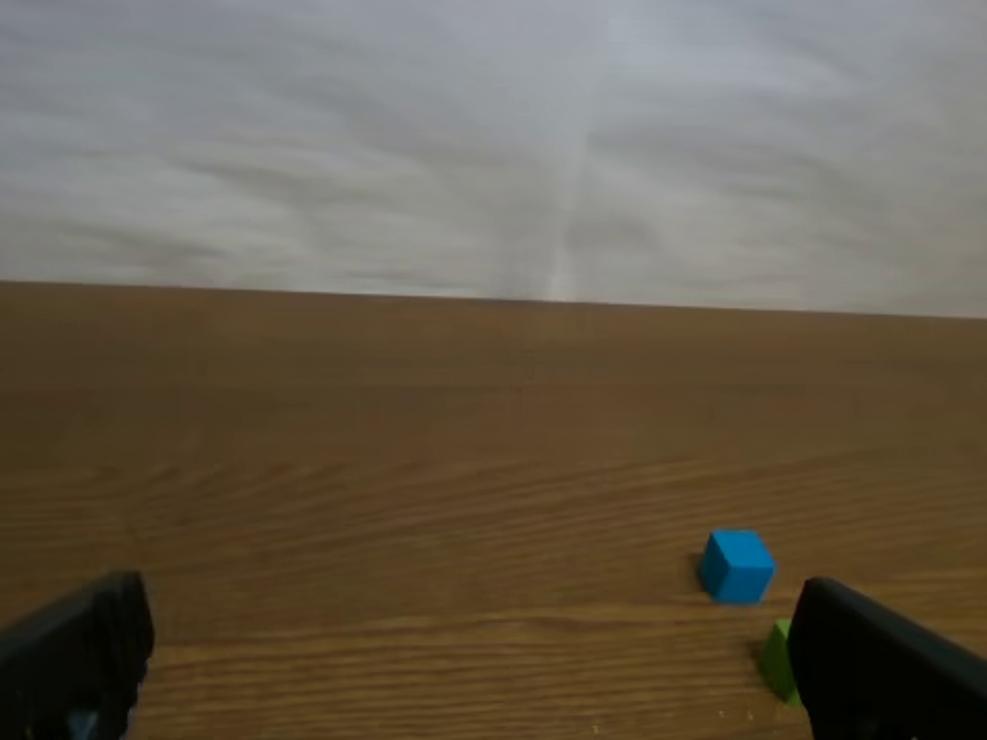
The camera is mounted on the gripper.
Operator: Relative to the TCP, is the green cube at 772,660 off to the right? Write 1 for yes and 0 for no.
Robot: 1
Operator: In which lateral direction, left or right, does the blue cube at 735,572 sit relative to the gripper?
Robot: right
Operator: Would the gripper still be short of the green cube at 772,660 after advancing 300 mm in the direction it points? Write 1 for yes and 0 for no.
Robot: 0
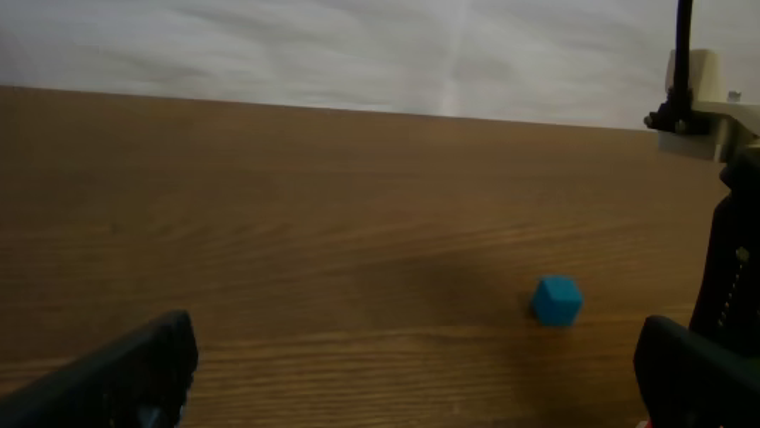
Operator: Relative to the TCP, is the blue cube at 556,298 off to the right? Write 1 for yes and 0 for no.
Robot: 1
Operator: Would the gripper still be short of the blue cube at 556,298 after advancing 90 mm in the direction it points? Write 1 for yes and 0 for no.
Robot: 1
